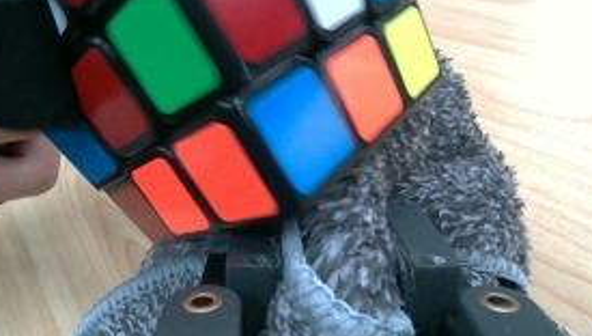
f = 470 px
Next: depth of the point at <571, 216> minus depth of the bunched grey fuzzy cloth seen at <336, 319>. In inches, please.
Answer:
5.3
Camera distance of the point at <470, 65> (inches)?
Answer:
12.3
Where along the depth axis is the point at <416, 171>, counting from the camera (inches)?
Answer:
4.2
